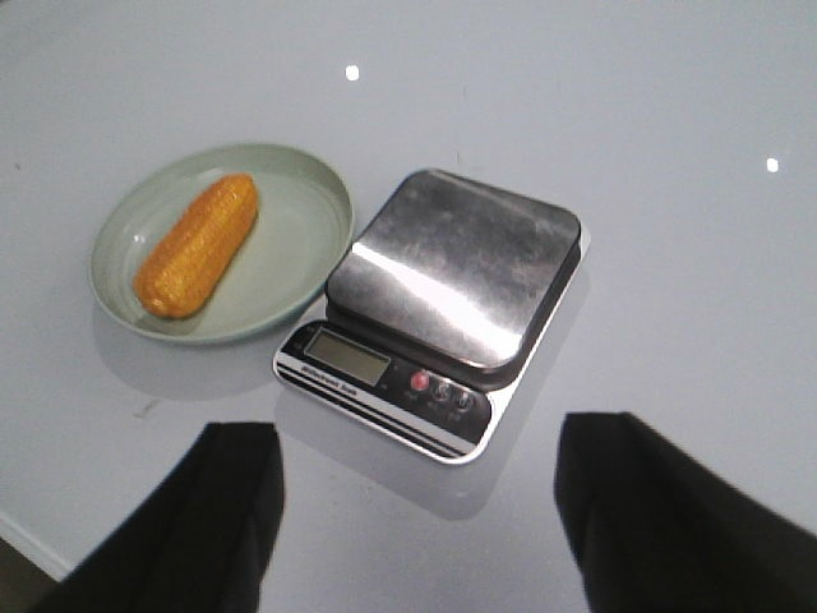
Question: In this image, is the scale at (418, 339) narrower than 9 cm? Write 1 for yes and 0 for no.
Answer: 0

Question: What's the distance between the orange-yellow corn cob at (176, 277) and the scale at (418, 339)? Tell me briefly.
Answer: Best guess: 17.2 cm.

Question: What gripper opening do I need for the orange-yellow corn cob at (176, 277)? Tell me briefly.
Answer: Probably around 4.5 cm.

